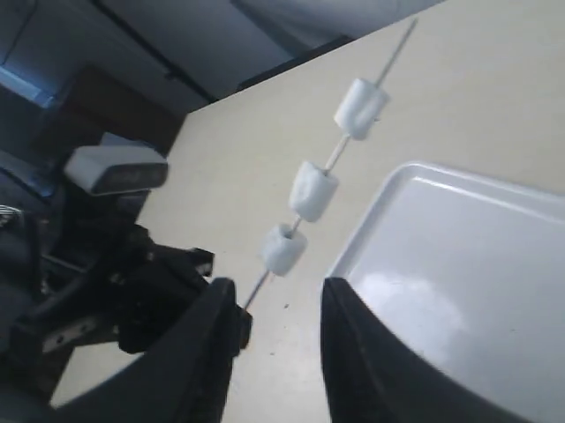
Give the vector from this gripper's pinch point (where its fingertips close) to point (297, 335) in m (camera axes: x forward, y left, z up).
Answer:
(0.339, -0.018, -0.118)

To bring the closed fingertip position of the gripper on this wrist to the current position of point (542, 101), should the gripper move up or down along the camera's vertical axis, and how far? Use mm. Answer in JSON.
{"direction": "up", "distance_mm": 113}

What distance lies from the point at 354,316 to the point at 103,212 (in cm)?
21.1

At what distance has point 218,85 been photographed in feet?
5.213

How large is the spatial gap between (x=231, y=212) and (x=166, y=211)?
25.3cm

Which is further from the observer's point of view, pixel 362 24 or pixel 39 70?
pixel 39 70

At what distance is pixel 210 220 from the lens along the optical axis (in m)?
0.730

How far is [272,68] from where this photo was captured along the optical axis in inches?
52.75

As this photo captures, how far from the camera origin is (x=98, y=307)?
0.838 ft

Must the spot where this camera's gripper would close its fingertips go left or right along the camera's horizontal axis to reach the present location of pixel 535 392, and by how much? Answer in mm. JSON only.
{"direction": "right", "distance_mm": 164}

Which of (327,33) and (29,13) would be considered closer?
(327,33)

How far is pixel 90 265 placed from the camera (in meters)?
0.256

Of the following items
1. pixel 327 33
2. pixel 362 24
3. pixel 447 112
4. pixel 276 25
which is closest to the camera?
pixel 447 112

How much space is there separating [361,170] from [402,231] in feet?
0.372

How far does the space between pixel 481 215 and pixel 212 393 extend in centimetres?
33.9

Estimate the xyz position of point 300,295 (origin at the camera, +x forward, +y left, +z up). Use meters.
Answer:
(0.485, -0.021, -0.114)

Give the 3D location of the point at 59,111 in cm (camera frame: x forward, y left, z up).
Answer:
(182.0, 92.0, 34.0)

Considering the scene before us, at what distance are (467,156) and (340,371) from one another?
368mm

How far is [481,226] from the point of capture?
366 millimetres

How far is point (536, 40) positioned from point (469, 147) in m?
0.125

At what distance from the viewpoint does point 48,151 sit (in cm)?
212.7

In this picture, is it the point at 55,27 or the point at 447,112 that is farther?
the point at 55,27

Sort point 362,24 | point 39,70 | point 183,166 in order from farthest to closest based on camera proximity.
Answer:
point 39,70
point 183,166
point 362,24

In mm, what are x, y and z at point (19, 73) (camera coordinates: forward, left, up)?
(2193, 1306, 599)

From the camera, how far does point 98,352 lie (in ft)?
2.637

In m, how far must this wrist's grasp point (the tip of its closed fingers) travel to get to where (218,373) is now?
0.031

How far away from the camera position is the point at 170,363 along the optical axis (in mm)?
75
